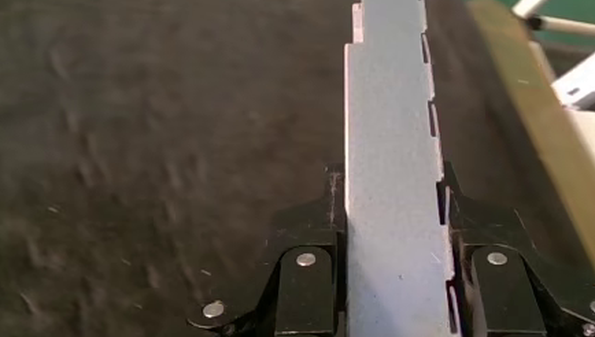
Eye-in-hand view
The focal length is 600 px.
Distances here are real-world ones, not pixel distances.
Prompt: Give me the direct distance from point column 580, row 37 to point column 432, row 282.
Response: 127.5 centimeters

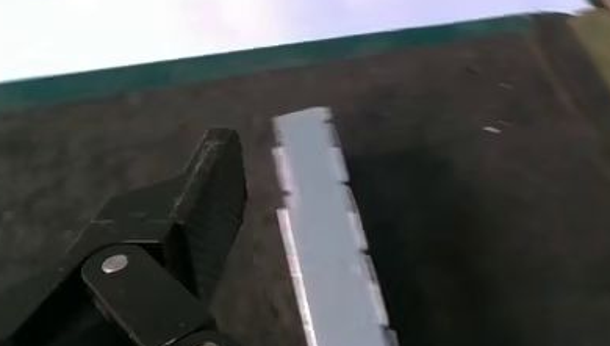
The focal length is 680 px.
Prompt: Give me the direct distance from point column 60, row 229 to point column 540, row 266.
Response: 17.9 centimeters

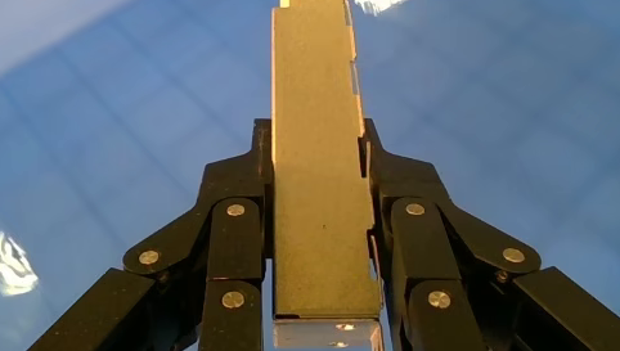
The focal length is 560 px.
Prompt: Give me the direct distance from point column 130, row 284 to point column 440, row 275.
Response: 5.5 centimeters

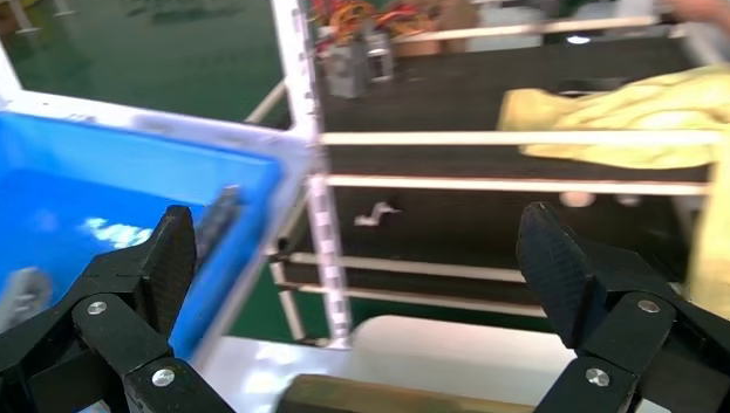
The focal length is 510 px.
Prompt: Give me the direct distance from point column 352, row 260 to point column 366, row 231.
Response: 12.7 centimeters

